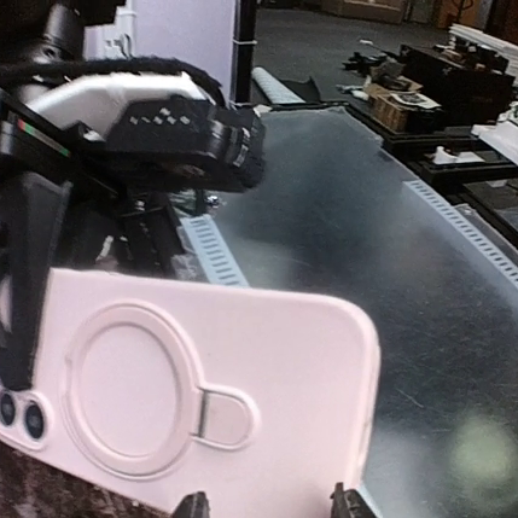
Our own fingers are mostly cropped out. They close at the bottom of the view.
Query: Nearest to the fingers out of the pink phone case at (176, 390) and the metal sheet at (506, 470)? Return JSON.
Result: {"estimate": "pink phone case"}
